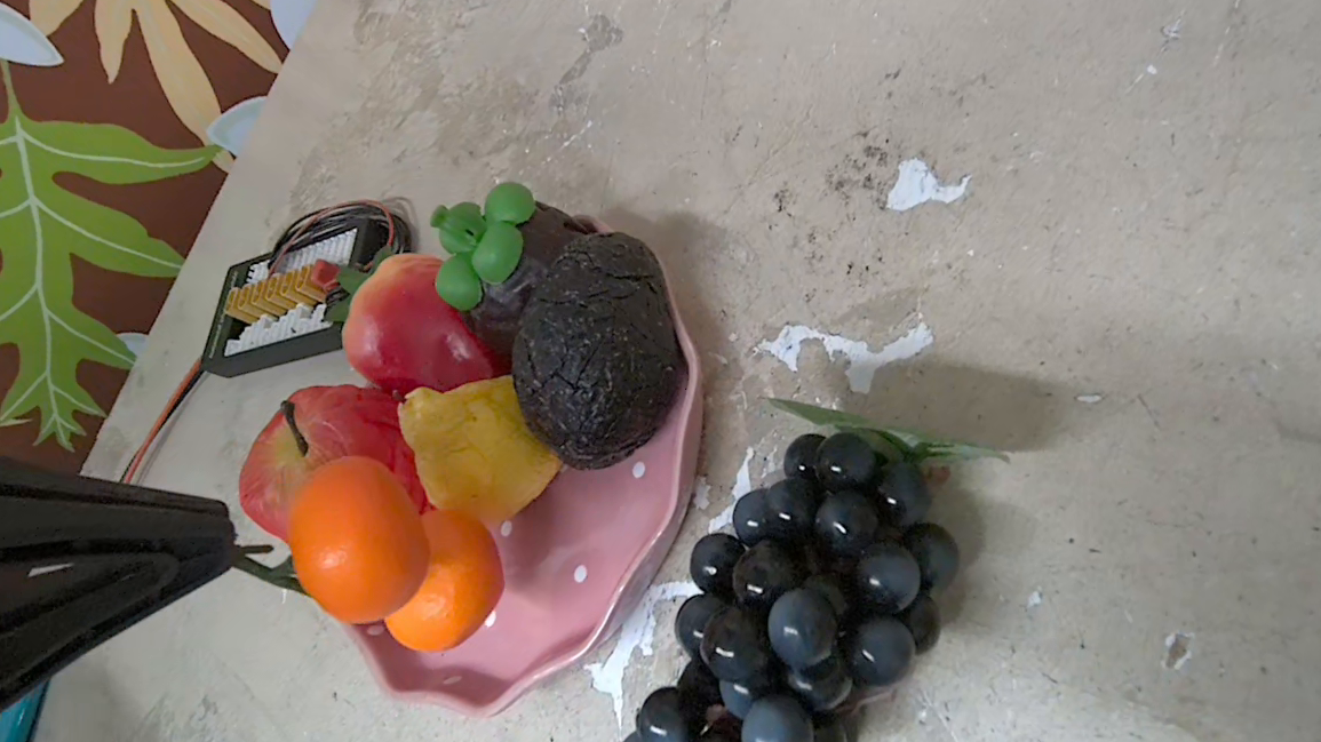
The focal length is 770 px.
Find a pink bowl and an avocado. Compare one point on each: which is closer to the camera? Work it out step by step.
Pink bowl: at (583, 547), depth ≈ 29.9 cm
Avocado: at (599, 366), depth ≈ 25.9 cm
Depths: 25.9 < 29.9
Closer to the camera: avocado
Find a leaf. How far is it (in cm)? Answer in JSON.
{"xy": [20, 218], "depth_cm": 53.0}
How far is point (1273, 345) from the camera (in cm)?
21.9
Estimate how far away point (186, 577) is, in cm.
19.5
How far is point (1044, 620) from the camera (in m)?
0.223
